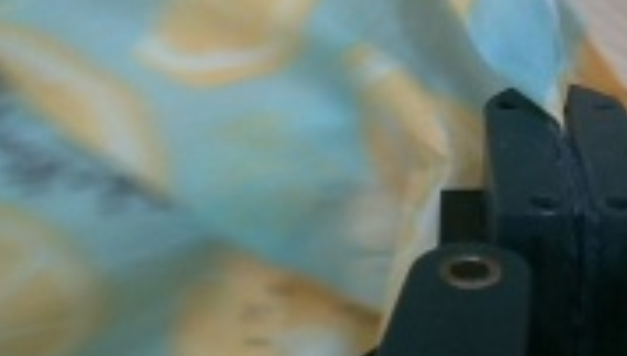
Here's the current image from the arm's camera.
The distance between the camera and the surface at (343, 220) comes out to thirteen centimetres.
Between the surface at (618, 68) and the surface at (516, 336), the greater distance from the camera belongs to the surface at (618, 68).
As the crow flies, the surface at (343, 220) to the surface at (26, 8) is nine centimetres.
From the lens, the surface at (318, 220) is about thirteen centimetres away.
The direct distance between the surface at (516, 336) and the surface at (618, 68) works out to nine centimetres.
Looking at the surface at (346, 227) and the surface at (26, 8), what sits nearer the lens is the surface at (346, 227).
